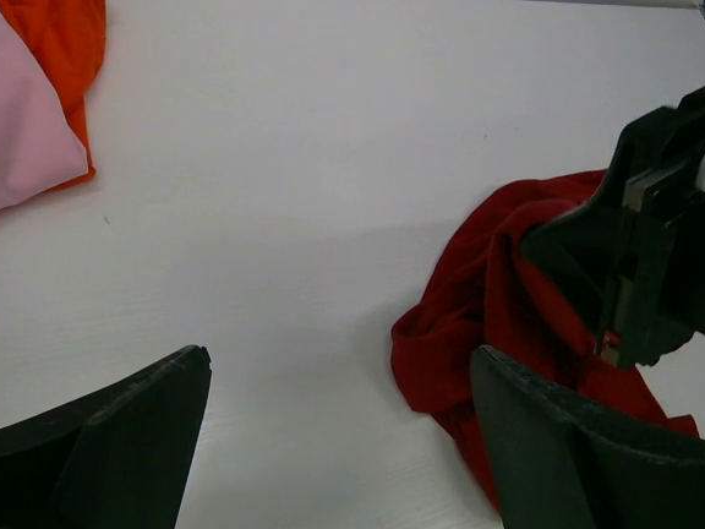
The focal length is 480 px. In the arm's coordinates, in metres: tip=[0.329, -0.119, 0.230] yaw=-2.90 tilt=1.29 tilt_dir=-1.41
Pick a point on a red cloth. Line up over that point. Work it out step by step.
Red cloth: at (487, 296)
Where the gripper would land: (273, 434)
Gap right in the image ≈ 0.152 m
Gap up in the image ≈ 0.099 m
Image right, in the arm's axes = (cos(yaw), sin(yaw)) = (cos(-2.90), sin(-2.90)) = (-0.971, -0.239)
Image up, in the arm's axes = (-sin(yaw), cos(yaw)) = (0.239, -0.971)
Move = gap right × image right + gap up × image up = 0.152 × (-0.971, -0.239) + 0.099 × (0.239, -0.971) = (-0.124, -0.132) m
New position = tip + move = (0.329, -0.119) + (-0.124, -0.132) = (0.205, -0.251) m
Length of the move = √((-0.124)² + (-0.132)²) = 0.181 m
Lined up before moving (within 0.02 m)? 0.181 ≥ 0.02, so no
